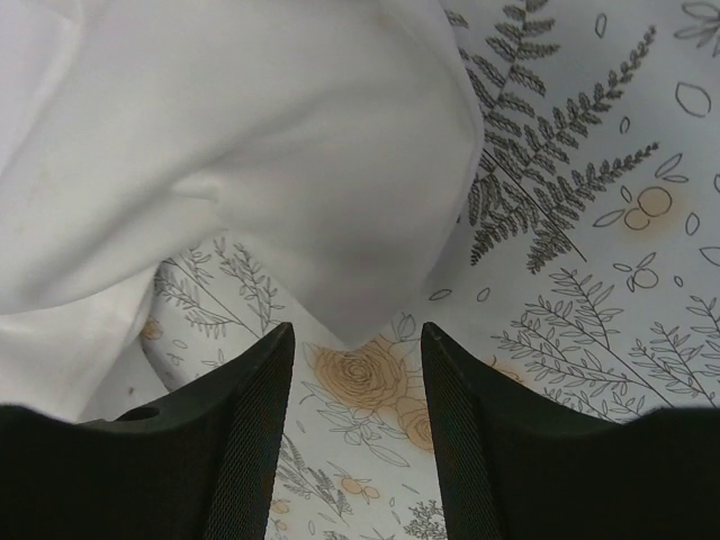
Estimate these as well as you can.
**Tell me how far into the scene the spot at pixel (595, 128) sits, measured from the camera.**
The distance between the lens and the spot at pixel (595, 128) is 11.9 centimetres.

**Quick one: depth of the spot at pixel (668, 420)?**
The spot at pixel (668, 420) is at a depth of 3.4 centimetres.

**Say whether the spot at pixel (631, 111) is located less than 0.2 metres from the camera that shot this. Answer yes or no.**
Yes

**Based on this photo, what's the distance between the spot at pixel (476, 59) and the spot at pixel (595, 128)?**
In the real scene, the spot at pixel (476, 59) and the spot at pixel (595, 128) are separated by 3.8 centimetres, point to point.

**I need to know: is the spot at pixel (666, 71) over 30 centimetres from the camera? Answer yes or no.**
No

